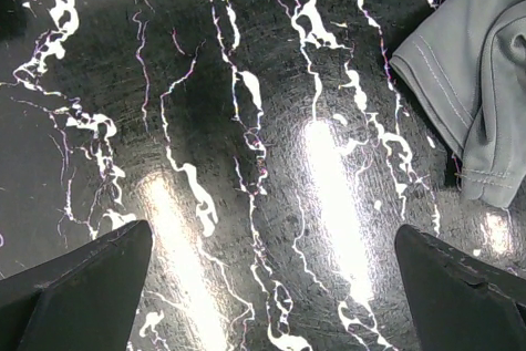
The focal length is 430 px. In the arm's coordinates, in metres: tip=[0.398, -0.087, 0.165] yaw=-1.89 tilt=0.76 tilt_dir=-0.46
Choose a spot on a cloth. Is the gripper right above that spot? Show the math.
Cloth: pixel (524, 51)
Going straight down, the gripper lands at: (245, 182)
Offset right in the image ≈ 0.184 m
Offset up in the image ≈ 0.091 m
Image right, in the arm's axes = (cos(yaw), sin(yaw)) = (cos(-1.89), sin(-1.89)) = (-0.314, -0.949)
Image up, in the arm's axes = (-sin(yaw), cos(yaw)) = (0.949, -0.314)
Move = offset right × image right + offset up × image up = 0.184 × (-0.314, -0.949) + 0.091 × (0.949, -0.314) = (0.029, -0.203) m
Goal = tip + move = (0.398, -0.087) + (0.029, -0.203) = (0.427, -0.290) m
Length of the move = √(0.029² + (-0.203)²) = 0.205 m
Lined up (within 0.02 m)? 0.205 ≥ 0.02, so no
